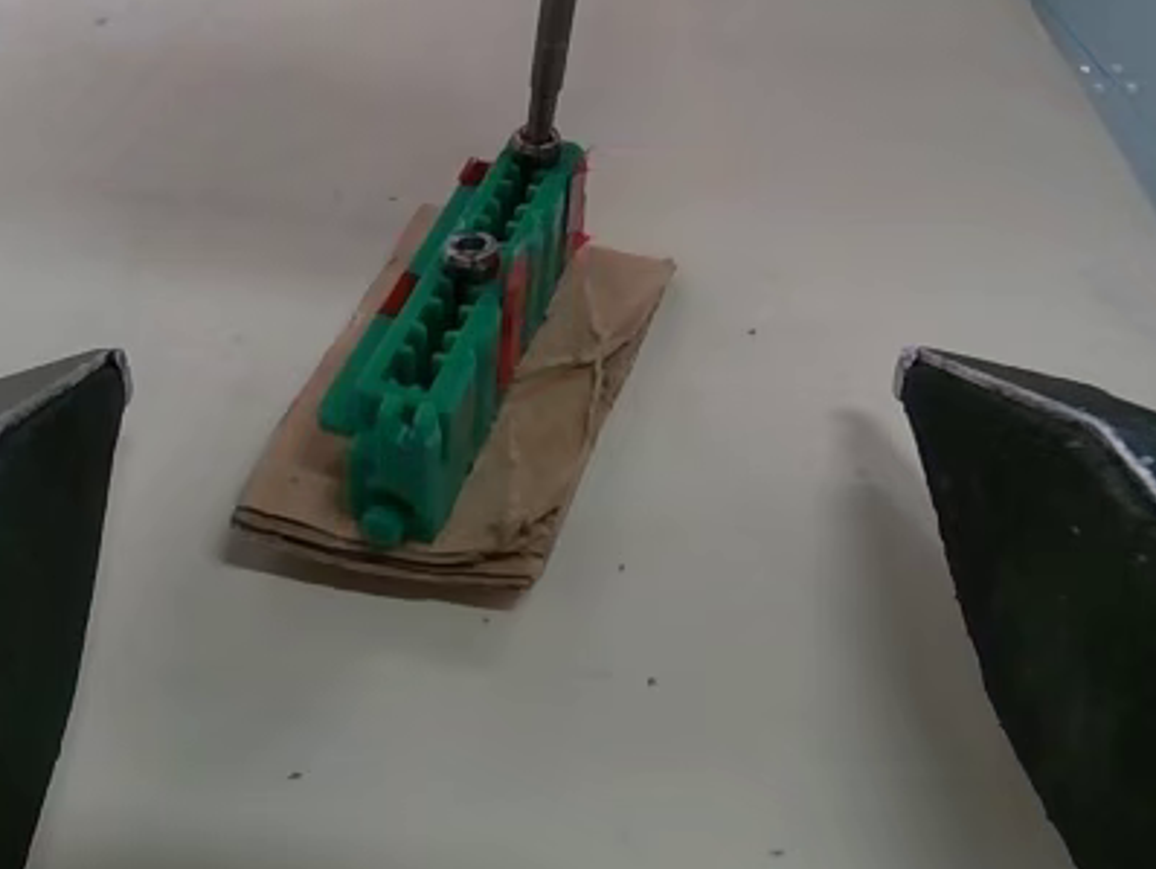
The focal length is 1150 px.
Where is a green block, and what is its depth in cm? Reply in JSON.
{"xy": [422, 379], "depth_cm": 10.0}
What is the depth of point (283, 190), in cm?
13.7
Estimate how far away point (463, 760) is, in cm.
8.8
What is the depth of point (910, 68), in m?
0.153
